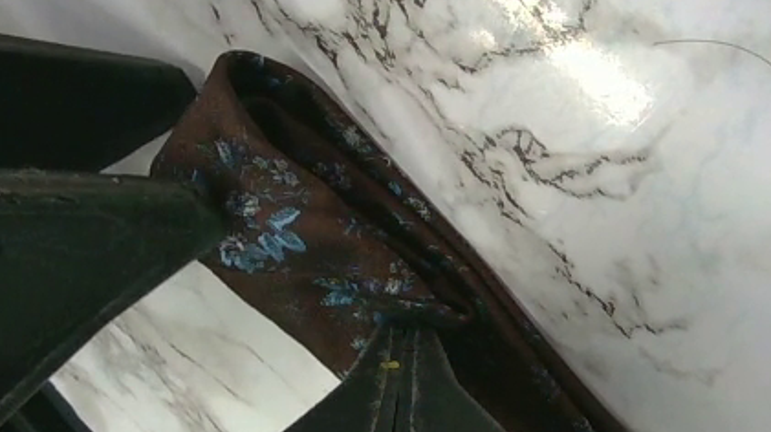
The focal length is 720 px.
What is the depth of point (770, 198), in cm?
11.5
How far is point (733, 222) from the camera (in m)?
0.119
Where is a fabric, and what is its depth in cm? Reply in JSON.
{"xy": [336, 248], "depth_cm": 13.7}
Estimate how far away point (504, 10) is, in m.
0.125
